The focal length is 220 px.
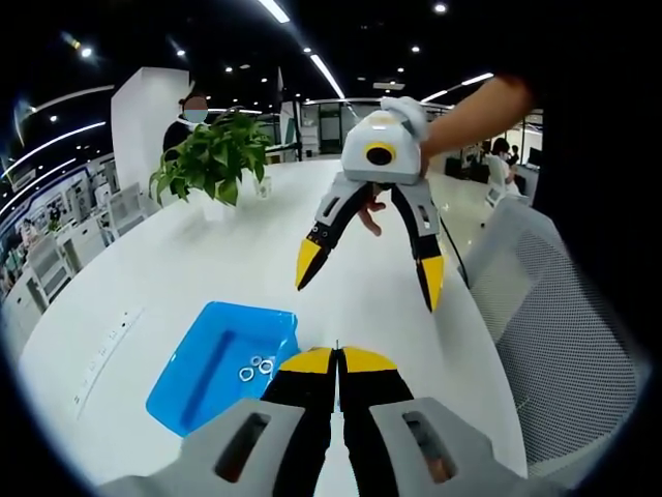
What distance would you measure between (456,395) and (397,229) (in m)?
0.398

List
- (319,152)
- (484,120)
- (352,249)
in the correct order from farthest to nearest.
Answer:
(319,152) → (352,249) → (484,120)

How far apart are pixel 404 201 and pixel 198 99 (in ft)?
5.731

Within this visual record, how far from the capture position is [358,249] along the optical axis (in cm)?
44.2

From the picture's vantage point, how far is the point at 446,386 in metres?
0.180

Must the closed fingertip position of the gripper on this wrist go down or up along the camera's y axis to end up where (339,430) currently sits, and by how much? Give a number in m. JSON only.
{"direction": "down", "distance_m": 0.112}

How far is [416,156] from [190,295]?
0.402 meters

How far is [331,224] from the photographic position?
220 mm

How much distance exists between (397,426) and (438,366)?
208 mm

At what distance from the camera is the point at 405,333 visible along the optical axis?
9.97 inches

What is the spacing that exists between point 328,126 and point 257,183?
5.748 meters

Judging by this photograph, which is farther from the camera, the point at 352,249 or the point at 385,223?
the point at 385,223

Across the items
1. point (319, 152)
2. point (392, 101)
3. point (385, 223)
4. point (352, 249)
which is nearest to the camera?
point (392, 101)

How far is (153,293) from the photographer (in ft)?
1.057

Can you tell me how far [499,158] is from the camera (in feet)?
5.169

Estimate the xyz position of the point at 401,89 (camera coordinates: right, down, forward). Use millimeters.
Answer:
(1763, -4222, 4459)

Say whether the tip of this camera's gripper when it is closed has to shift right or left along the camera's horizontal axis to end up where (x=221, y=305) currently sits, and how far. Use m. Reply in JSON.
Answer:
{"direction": "left", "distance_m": 0.144}

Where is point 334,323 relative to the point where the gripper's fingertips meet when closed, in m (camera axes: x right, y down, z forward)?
(-0.004, 0.040, 0.162)

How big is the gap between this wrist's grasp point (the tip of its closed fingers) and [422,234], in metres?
0.132

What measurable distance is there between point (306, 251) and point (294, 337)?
3.75 inches

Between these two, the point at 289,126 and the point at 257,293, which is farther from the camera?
the point at 289,126

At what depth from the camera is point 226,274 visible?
0.379m

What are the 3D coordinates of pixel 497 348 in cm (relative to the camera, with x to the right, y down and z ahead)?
(23.5, 14.4, 22.8)

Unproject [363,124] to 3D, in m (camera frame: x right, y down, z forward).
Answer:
(0.025, -0.110, 0.170)

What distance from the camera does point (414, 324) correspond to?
0.266 m

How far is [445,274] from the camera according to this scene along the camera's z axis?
35.0 cm

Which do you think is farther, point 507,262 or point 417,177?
point 507,262
